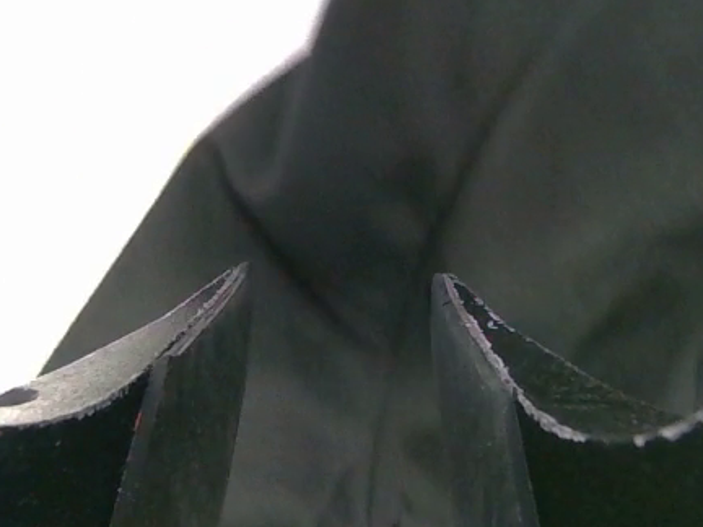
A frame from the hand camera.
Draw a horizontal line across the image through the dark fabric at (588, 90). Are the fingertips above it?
no

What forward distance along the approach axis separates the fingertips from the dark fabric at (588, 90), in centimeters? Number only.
4.5

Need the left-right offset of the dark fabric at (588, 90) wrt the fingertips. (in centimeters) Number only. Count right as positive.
+6.1

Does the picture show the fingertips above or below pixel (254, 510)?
above

